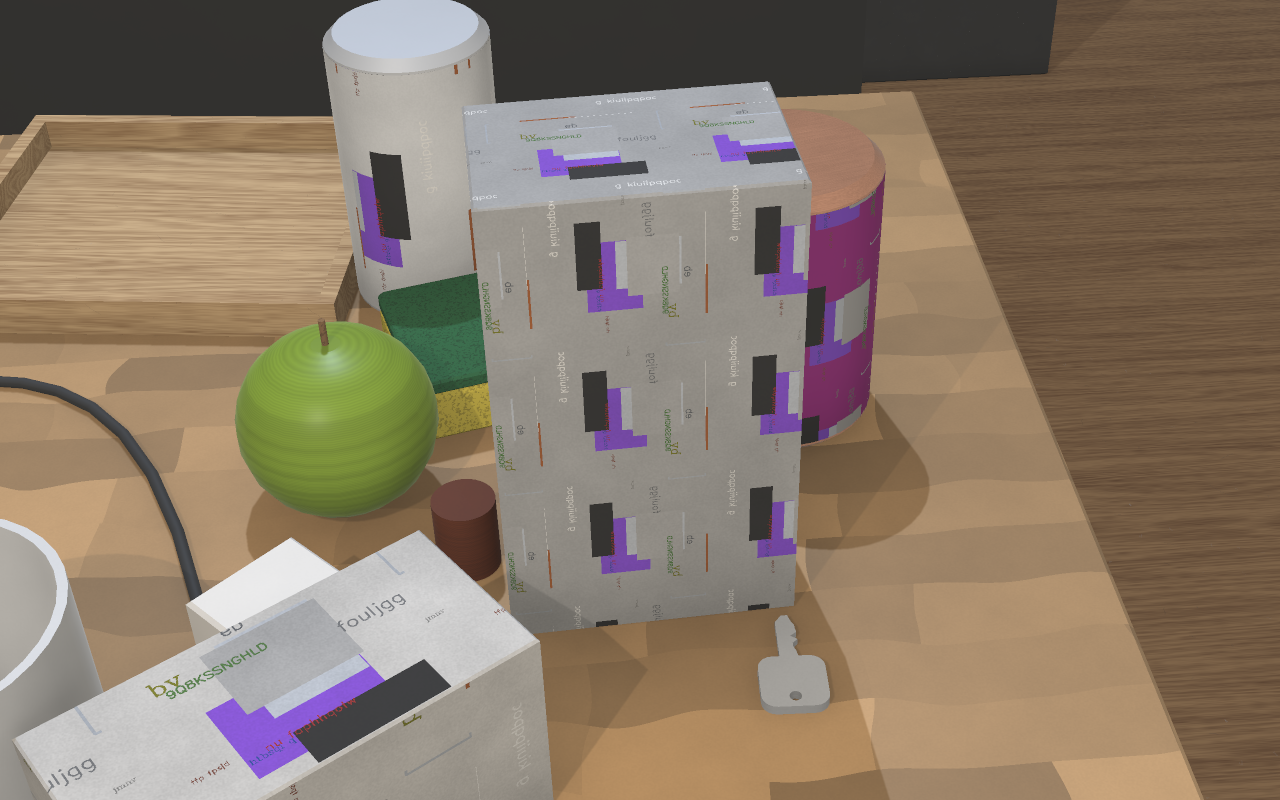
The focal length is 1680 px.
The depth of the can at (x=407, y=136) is 65.7 centimetres.
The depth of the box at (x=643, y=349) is 50.0 centimetres.
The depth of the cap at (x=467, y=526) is 57.1 centimetres.
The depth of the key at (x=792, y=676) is 54.2 centimetres.
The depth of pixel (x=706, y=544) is 55.0 centimetres.
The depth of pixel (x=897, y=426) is 65.1 centimetres.
